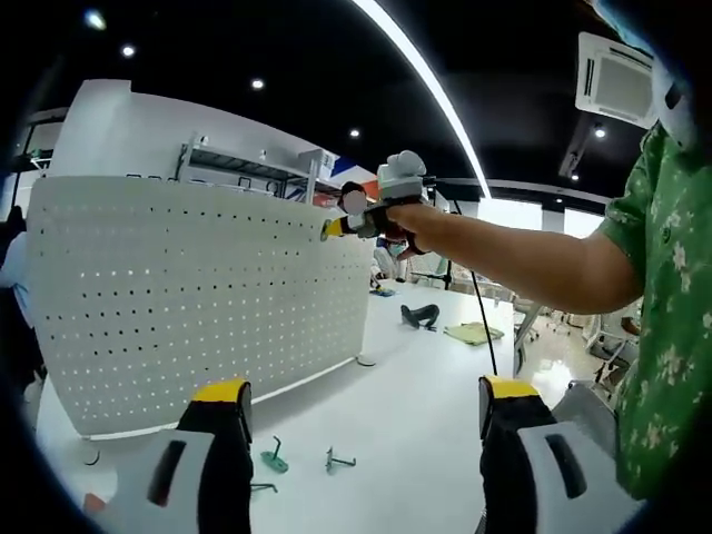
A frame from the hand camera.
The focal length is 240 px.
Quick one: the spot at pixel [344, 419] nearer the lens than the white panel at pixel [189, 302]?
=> nope
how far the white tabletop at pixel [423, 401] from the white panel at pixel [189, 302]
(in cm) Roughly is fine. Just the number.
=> 48
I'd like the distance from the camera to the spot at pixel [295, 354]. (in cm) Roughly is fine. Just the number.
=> 44
